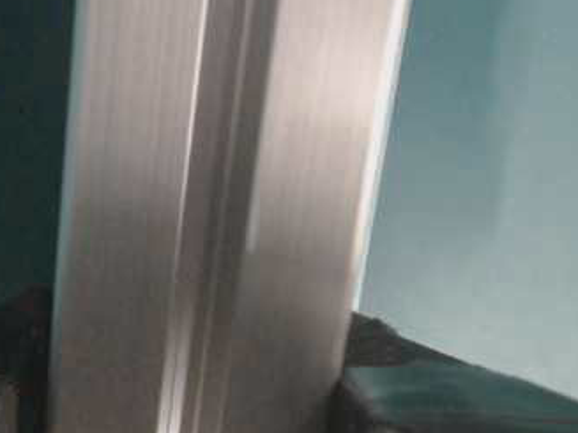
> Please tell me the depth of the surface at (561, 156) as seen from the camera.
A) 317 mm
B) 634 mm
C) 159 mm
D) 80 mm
C
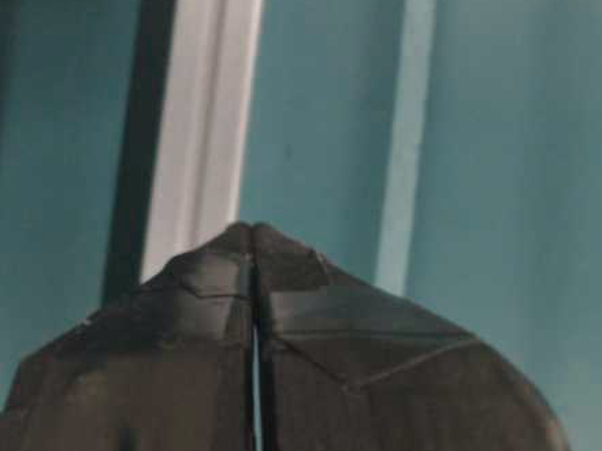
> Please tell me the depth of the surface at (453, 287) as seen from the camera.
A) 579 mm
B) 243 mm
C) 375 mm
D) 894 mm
C
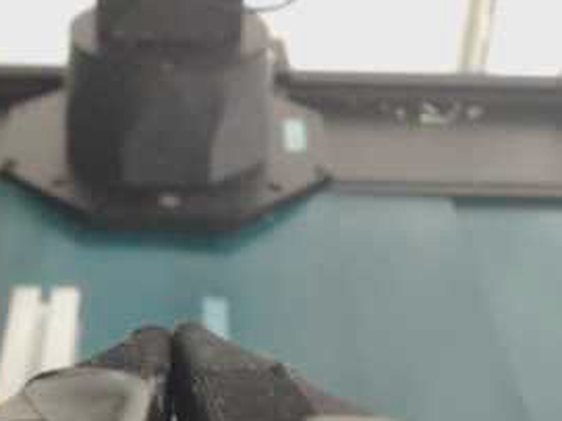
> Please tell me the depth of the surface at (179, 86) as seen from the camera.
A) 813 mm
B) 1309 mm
A
